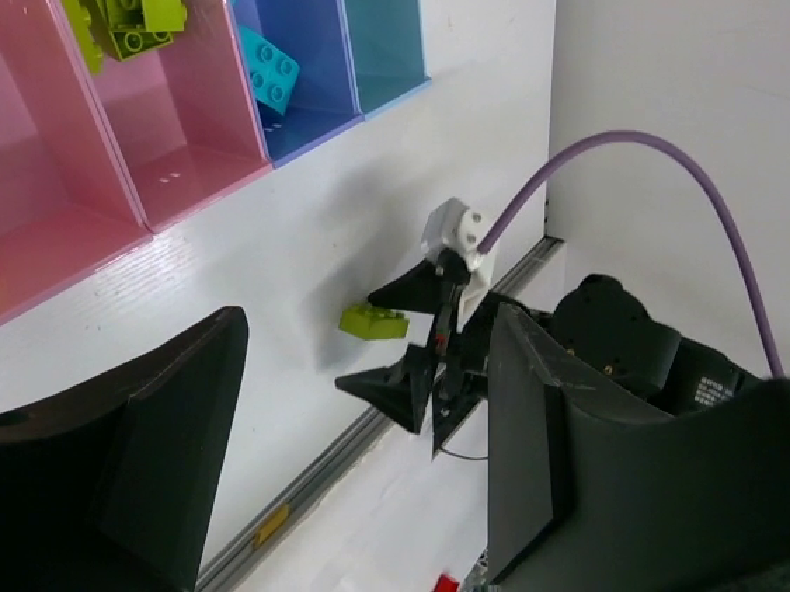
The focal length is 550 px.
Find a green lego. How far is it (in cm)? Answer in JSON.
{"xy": [372, 324], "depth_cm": 47.6}
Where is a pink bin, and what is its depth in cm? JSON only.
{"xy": [14, 146], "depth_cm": 25.8}
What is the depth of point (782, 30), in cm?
58.8
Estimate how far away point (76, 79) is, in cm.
21.0
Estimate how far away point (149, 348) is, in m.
0.347
